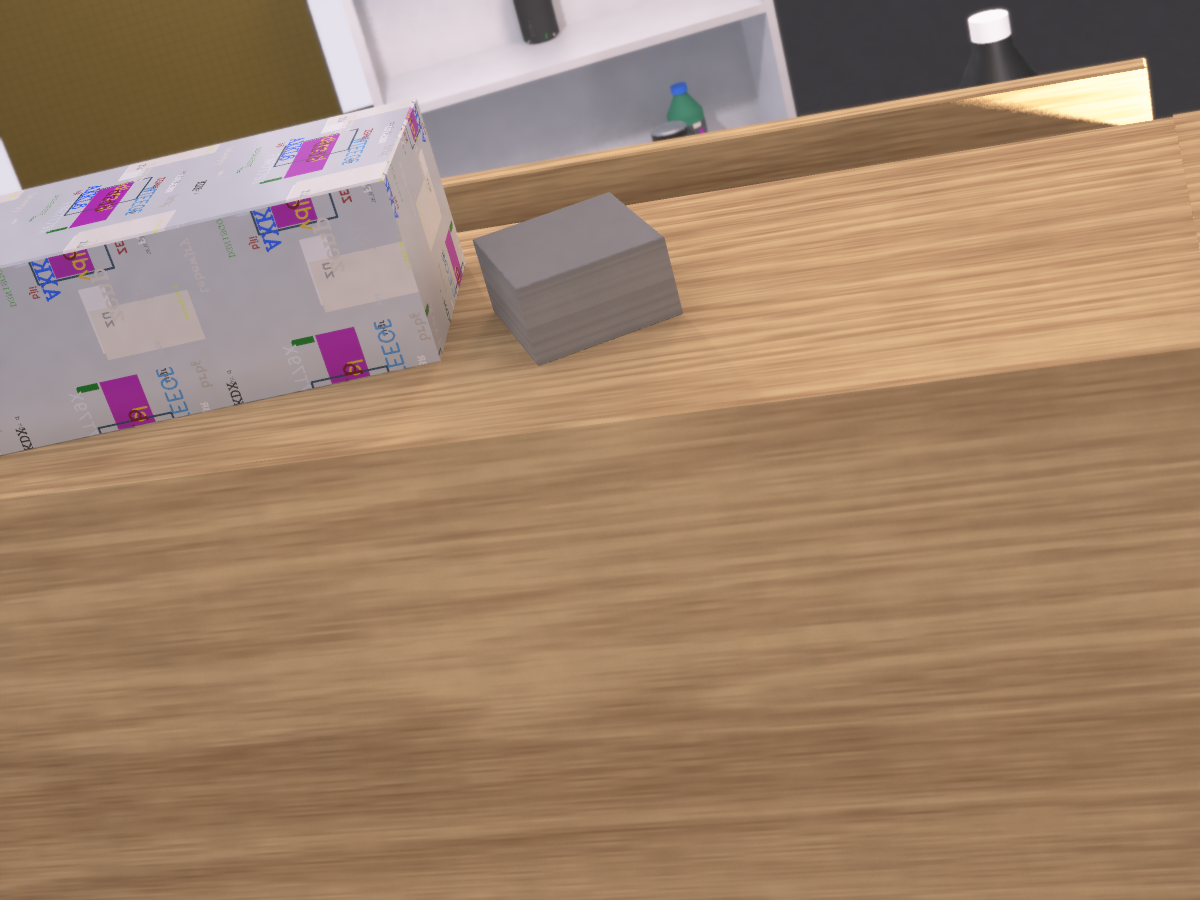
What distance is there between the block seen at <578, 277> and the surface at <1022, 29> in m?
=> Looks like 4.44 m.
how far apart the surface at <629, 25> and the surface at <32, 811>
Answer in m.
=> About 2.73 m apart.
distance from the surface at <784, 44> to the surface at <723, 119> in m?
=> ~1.78 m
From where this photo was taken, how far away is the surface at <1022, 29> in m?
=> It's about 4.77 m away.
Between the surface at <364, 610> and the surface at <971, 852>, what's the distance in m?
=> I'd say 0.21 m.
